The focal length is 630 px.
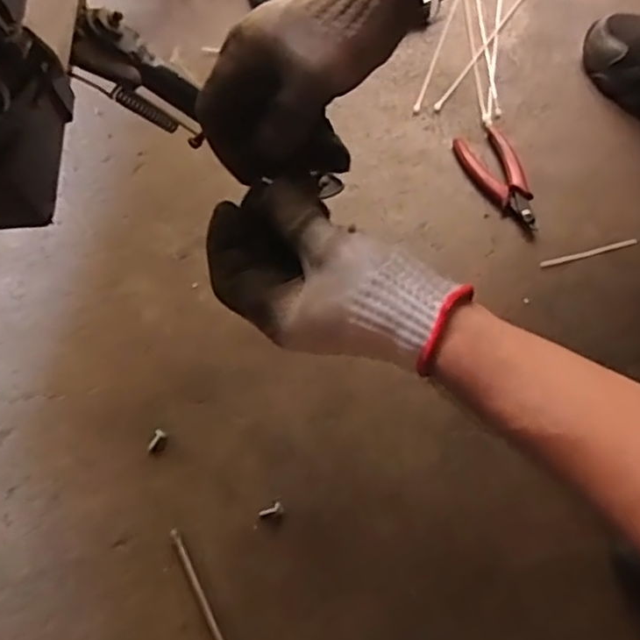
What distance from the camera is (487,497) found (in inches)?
17.79

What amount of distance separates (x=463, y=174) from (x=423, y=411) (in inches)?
9.83

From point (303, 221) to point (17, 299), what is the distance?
0.335m

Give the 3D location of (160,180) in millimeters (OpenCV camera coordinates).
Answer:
(-154, -136, 605)

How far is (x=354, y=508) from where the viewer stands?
45.6 centimetres

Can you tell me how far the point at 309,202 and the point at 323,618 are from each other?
0.915 feet

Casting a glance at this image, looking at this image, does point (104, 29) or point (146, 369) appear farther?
point (146, 369)

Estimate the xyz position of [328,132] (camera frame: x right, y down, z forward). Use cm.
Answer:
(0.5, -11.1, 36.3)

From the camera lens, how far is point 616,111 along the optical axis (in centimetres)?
63.2

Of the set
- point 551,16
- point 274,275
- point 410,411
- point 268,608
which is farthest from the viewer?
point 551,16

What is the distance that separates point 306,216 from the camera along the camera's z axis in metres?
0.340

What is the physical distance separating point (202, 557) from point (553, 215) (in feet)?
1.361

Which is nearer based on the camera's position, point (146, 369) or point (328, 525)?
point (328, 525)

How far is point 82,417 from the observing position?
19.74 inches

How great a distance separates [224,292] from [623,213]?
1.358ft

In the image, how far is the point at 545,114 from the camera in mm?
624

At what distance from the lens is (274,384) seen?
506 millimetres

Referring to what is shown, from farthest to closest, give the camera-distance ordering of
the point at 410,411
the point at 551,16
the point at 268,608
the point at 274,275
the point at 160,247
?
1. the point at 551,16
2. the point at 160,247
3. the point at 410,411
4. the point at 268,608
5. the point at 274,275

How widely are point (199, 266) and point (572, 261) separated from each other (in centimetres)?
33.5

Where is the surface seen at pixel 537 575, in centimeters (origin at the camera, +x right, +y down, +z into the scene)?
(14.9, 17.4, 43.3)

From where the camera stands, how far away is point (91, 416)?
0.500 metres

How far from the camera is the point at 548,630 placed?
0.420 metres
